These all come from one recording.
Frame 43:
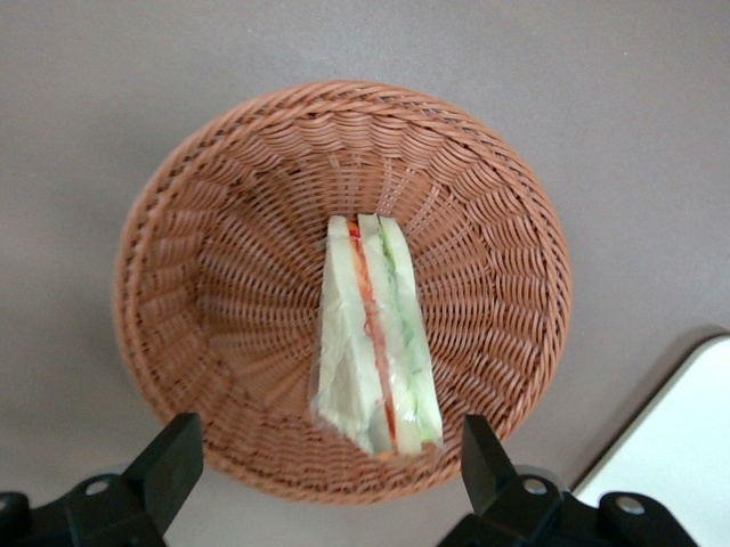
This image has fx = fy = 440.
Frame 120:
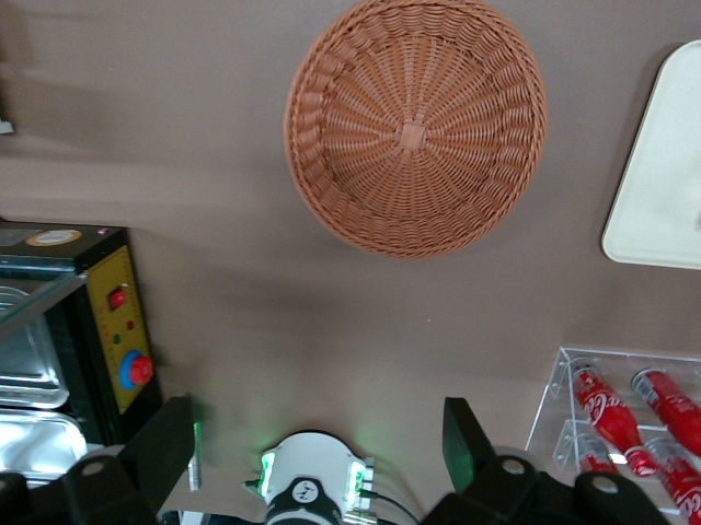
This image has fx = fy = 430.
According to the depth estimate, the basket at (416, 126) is 51.8 centimeters from the camera.
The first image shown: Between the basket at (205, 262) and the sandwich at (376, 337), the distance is 14.7 centimeters.
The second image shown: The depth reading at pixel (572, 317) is 62.0 centimeters.
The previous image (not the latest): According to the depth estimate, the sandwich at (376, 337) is 24.7 centimeters from the camera.
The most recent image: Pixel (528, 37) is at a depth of 47.8 centimeters.
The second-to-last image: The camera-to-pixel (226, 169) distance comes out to 27.2 centimeters.
